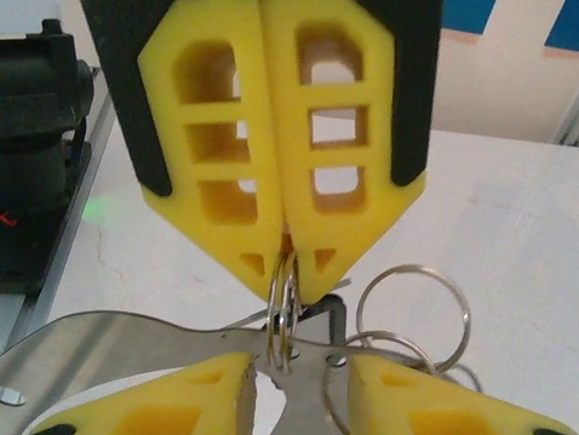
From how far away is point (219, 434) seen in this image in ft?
0.211

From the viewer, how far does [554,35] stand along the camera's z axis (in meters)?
0.697

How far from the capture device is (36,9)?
0.977 feet

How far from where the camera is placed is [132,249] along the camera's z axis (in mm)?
380

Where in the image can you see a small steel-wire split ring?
(284, 305)

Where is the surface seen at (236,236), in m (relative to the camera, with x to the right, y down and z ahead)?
(-0.010, 0.004, 0.092)

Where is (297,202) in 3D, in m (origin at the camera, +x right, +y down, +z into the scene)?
(0.001, -0.003, 0.087)

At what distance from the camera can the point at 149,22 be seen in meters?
0.070

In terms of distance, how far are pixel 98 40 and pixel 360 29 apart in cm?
4.0

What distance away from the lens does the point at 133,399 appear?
0.073 meters

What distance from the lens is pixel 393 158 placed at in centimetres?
8.1

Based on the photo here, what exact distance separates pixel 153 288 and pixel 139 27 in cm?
30.0

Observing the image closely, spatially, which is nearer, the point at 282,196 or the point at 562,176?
the point at 282,196

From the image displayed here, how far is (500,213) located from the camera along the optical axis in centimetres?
53.2

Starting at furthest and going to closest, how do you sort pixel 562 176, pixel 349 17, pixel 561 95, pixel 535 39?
pixel 561 95 > pixel 535 39 > pixel 562 176 > pixel 349 17

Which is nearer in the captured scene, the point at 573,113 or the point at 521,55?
the point at 521,55
